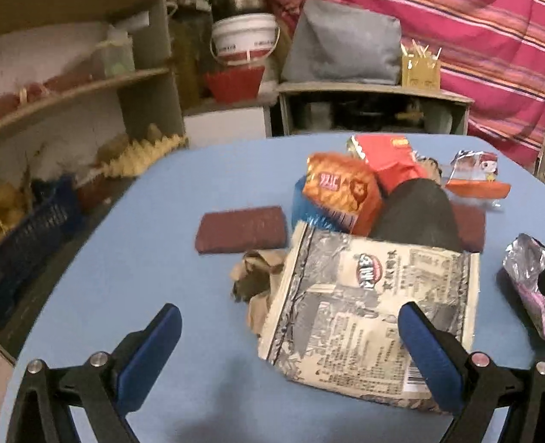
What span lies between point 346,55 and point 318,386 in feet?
3.491

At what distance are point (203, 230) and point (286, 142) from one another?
27.7 centimetres

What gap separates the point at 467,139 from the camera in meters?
0.440

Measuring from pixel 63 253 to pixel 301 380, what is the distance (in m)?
0.527

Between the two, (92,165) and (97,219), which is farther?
(92,165)

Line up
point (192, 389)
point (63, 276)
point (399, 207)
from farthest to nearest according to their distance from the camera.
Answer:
point (63, 276) → point (399, 207) → point (192, 389)

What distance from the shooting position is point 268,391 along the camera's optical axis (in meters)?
0.133

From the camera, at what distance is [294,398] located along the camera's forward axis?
127mm

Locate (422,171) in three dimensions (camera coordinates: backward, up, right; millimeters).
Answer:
(-213, 46, 137)

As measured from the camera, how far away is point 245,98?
2.911ft

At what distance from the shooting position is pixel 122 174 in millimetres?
697

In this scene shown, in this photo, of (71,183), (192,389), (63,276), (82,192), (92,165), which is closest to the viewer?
(192,389)

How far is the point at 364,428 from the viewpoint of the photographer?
10.4 centimetres

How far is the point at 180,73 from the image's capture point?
2.924ft

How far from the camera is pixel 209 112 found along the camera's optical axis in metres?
0.869

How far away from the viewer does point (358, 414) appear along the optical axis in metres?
0.112

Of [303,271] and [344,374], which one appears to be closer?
[344,374]

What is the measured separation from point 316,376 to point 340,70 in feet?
3.495

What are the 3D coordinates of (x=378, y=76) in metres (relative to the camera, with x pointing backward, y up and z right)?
(-0.852, 0.565, 0.401)

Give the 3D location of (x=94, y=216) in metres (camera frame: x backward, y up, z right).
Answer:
(-0.535, 0.015, -0.431)

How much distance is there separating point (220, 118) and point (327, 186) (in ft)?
2.567

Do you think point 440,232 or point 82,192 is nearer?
point 440,232

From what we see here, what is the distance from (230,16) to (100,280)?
44.23 inches
